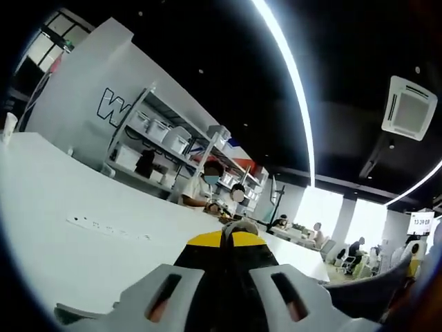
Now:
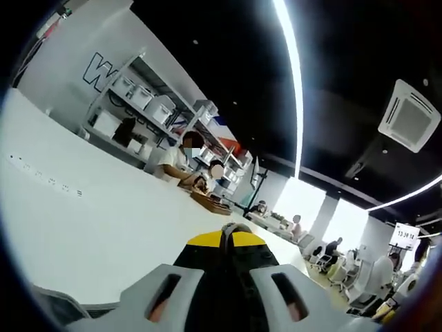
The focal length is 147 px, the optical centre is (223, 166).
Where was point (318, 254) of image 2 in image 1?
[342, 256]
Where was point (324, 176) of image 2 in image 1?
[339, 180]
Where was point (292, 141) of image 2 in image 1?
[304, 152]
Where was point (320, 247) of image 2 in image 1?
[344, 250]
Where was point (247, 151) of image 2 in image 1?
[262, 168]
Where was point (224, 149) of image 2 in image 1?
[240, 170]
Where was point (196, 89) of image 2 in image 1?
[207, 115]
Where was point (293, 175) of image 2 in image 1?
[309, 184]
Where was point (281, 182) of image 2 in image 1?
[299, 193]
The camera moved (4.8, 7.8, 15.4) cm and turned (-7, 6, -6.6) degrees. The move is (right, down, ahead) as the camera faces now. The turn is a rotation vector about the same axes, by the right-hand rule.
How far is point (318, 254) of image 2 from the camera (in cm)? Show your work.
In image 1: (342, 256)
Lens distortion: too large to triangulate
Depth by eye: about 377.8 cm
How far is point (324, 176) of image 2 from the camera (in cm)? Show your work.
In image 1: (339, 180)
Lens distortion: too large to triangulate
Depth by eye: about 418.6 cm
